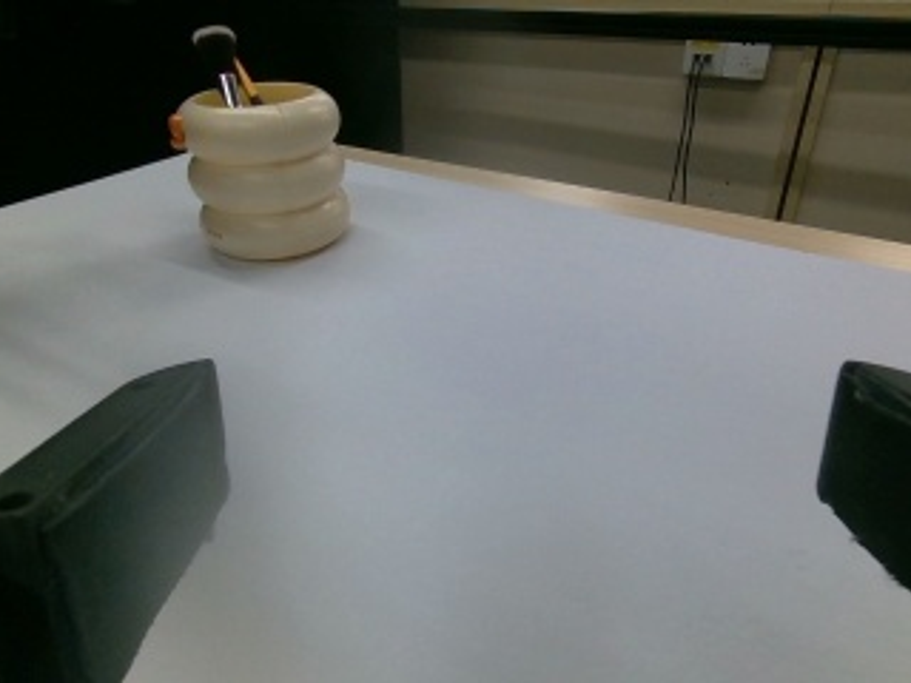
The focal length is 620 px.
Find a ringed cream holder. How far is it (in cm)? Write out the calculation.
Location: (269, 163)
Edges: (188, 180), (343, 162)
Size in the image = √((343 − 188)² + (180 − 162)²) = 156 px
Actual size ≈ 9.8 cm
Depth = focal length × actual size ÷ size in the image = 620 × 9.8 ÷ 156 = 38.9 cm
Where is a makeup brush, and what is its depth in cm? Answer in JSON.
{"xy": [212, 38], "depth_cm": 38.5}
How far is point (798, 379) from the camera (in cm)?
28.7
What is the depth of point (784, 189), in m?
1.403
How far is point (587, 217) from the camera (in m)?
0.461
